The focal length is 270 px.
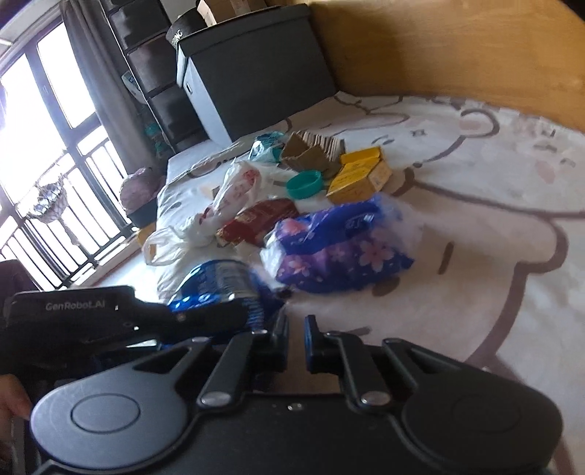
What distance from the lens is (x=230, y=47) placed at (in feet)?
1.71

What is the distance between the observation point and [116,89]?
126.2 cm

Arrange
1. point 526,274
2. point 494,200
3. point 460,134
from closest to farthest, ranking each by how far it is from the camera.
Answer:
1. point 526,274
2. point 494,200
3. point 460,134

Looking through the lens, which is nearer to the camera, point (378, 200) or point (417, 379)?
point (417, 379)

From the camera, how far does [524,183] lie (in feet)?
0.68

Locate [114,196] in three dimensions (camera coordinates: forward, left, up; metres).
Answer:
(1.744, 1.446, 0.450)

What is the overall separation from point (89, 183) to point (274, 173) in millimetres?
2008

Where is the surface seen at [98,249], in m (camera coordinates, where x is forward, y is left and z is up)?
(1.831, 1.676, 0.034)

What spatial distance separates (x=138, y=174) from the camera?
1365 millimetres

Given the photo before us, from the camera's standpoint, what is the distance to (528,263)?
0.15m

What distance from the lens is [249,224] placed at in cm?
28.6

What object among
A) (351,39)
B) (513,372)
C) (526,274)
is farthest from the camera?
(351,39)

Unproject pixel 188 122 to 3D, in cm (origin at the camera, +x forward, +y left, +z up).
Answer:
(119.0, 56.2, 67.0)

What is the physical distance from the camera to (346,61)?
59.3 cm

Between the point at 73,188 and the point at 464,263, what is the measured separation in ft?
7.84

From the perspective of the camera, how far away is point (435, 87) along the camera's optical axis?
1.404 feet

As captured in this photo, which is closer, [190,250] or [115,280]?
[190,250]

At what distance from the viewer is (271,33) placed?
53.9 centimetres

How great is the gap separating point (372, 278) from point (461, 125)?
0.34 metres

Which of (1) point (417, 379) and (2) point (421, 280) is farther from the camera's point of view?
(2) point (421, 280)

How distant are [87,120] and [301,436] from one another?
229.7 cm

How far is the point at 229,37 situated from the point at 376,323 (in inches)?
27.90

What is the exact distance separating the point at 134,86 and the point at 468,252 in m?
1.93
